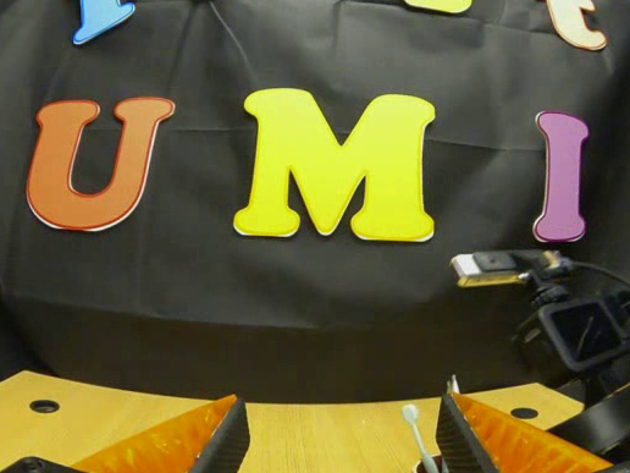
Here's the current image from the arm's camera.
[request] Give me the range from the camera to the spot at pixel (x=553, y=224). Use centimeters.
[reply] Around 63.5 cm.
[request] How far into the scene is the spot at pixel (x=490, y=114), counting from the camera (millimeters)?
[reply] Around 651 mm.
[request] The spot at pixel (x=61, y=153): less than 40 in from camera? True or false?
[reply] True.
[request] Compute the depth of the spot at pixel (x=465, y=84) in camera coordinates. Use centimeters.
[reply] Around 65.6 cm.
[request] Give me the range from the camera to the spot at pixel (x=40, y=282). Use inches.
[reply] Around 22.2 in.
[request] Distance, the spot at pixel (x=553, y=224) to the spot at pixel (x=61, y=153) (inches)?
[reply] Around 36.2 in.
